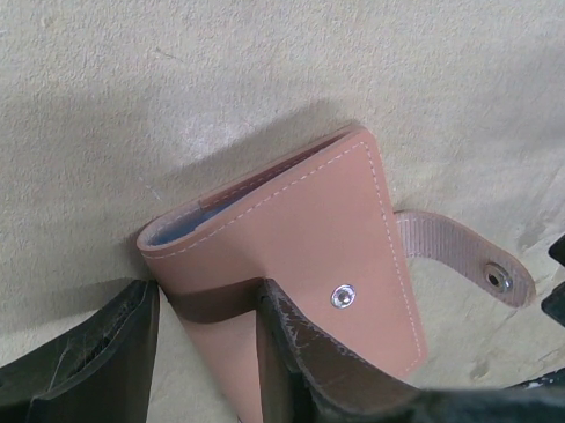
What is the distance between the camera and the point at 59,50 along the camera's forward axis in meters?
0.110

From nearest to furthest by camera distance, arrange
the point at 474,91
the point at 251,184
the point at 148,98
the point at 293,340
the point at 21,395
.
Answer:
the point at 21,395, the point at 293,340, the point at 148,98, the point at 251,184, the point at 474,91

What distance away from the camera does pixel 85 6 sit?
10.9cm

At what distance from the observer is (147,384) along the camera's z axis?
0.408ft

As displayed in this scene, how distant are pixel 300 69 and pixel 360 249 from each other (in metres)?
0.059

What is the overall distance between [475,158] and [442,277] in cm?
5.4

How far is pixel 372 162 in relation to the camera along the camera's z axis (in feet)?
0.497

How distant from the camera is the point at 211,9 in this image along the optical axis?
0.123m

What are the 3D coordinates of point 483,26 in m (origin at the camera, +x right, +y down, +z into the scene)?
(0.064, -0.060, 0.167)

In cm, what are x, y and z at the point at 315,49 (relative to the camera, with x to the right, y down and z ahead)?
(0.9, -4.6, 14.1)

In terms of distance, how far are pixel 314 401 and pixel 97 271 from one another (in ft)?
0.316

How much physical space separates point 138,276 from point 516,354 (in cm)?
22.2

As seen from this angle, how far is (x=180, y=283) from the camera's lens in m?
0.137

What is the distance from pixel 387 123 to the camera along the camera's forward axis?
0.166m

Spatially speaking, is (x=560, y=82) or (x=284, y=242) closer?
(x=284, y=242)

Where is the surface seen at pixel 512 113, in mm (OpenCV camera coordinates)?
(84, -36, 192)

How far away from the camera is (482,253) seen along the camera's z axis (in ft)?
0.559

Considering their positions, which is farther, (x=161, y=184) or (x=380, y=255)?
(x=380, y=255)

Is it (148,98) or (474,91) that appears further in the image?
(474,91)

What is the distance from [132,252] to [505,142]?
14.5 cm

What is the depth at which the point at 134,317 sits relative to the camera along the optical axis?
106mm

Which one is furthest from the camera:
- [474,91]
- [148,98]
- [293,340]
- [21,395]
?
[474,91]

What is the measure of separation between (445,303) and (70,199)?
16.8 cm
